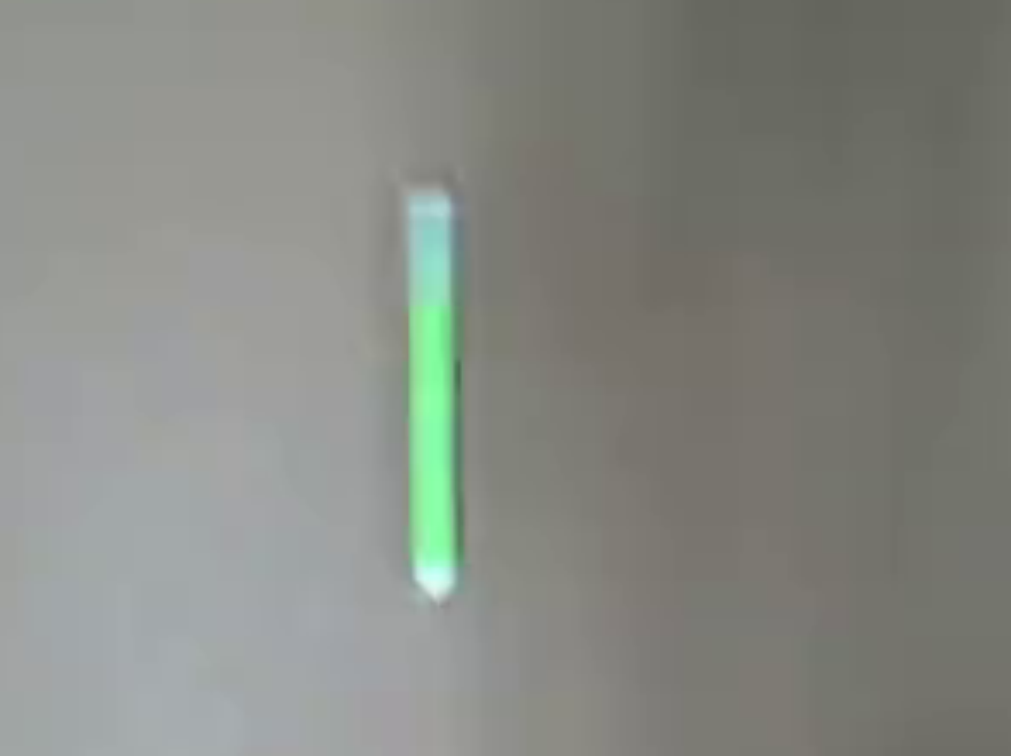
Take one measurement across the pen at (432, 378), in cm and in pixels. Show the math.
Real span ≈ 13.8 cm
Opposite edges: (430, 186), (435, 599)
Span in the image = √((435 - 430)² + (599 - 186)²) = 413 px
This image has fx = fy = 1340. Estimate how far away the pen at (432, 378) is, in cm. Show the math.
Depth = focal length · real span / span in the image = 1340 · 13.8 / 413 = 44.8 cm
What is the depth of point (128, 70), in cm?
42.4
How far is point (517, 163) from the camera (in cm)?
43.3
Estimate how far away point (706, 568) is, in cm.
46.3
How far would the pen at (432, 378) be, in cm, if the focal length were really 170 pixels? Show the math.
Depth = focal length · real span / span in the image = 170 · 13.8 / 413 = 5.7 cm
